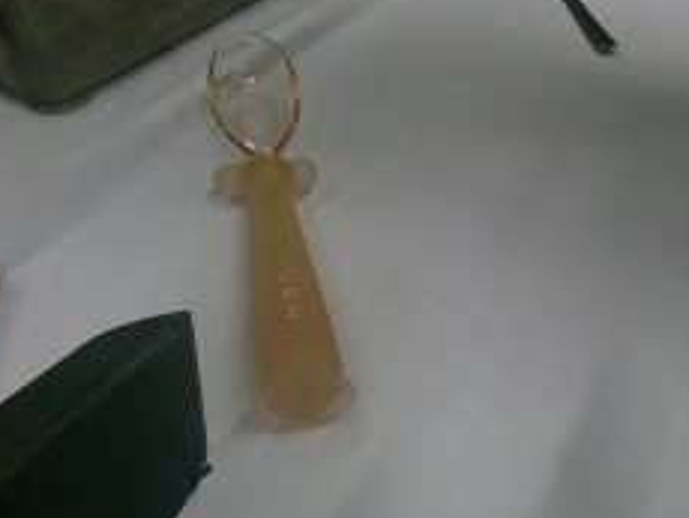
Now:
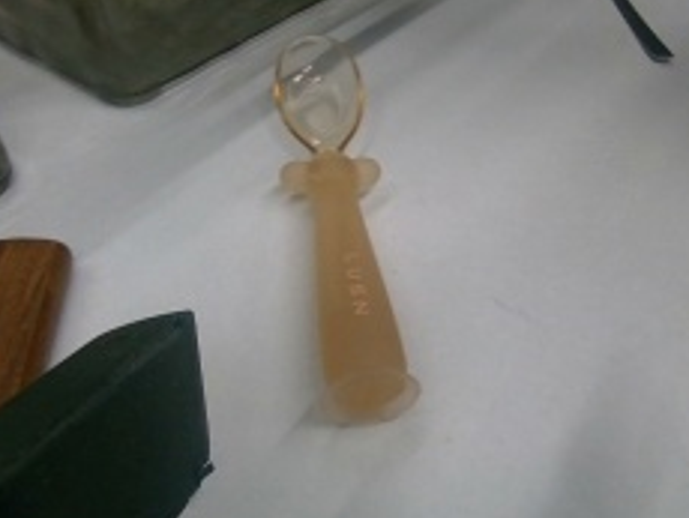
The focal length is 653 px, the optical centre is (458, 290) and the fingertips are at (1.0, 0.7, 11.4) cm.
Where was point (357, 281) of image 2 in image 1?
[289, 284]
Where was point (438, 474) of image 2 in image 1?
[379, 475]
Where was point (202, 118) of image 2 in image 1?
[133, 123]
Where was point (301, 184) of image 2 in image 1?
[235, 187]
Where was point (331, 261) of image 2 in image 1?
[264, 265]
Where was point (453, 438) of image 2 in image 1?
[394, 438]
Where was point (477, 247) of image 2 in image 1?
[417, 244]
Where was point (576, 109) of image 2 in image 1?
[520, 106]
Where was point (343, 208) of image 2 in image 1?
[277, 210]
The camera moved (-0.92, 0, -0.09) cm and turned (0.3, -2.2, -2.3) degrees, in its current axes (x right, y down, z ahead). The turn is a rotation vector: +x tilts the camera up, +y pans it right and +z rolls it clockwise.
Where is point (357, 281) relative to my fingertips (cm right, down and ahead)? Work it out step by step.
Same point in image 1: (289, 284)
Lens distortion: small
With the camera's turn undone = (289, 284) rotated by (-0.3, 2.2, 2.3) degrees = (316, 281)
Shift in x = 316 − 357 = -41 px
Pixels from centre = 316 − 458 = -142 px
Depth = (focal length × move right − pixels from centre × move ahead) / shift = (653 × (-0.92) − (-142) × (-0.09)) / (-41) = (-600.76 − 12.78) / (-41) = -613.54 / (-41) = 15.0 cm
Right of the camera = (x − centre x) × depth / focal length = (357 − 458) × 15.0 / 653 = -2.3 cm
Down from the camera = (y − centre y) × depth / focal length = (281 − 290) × 15.0 / 653 = -0.2 cm
From the fingertips = (right, down, depth) − fingertips = (-2.3, -0.2, 15.0) − (1.0, 0.7, 11.4) = (-3.3, -0.9, 3.6) cm
If I closed now, would that point be between the fingertips? no
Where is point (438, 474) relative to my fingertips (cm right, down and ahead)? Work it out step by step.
Same point in image 1: (379, 475)
Lens distortion: small
With the camera's turn undone = (379, 475) rotated by (-0.3, 2.2, 2.3) degrees = (397, 475)
Shift in x = 397 − 438 = -41 px
Pixels from centre = 397 − 458 = -61 px
Depth = (focal length × move right − pixels from centre × move ahead) / shift = (653 × (-0.92) − (-61) × (-0.09)) / (-41) = (-600.76 − 5.49) / (-41) = -606.25 / (-41) = 14.8 cm
Right of the camera = (x − centre x) × depth / focal length = (438 − 458) × 14.8 / 653 = -0.5 cm
Down from the camera = (y − centre y) × depth / focal length = (474 − 290) × 14.8 / 653 = 4.2 cm
From the fingertips = (right, down, depth) − fingertips = (-0.5, 4.2, 14.8) − (1.0, 0.7, 11.4) = (-1.5, 3.5, 3.4) cm
If I closed now, would that point be between the fingertips? no
